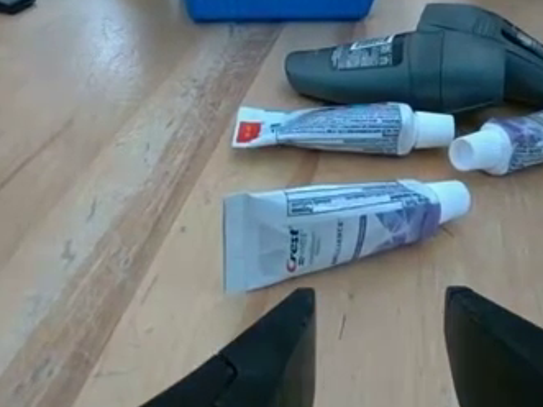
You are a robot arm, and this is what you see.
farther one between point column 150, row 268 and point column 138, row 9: Point column 138, row 9
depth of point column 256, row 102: 0.288 m
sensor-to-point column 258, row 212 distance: 0.171 m
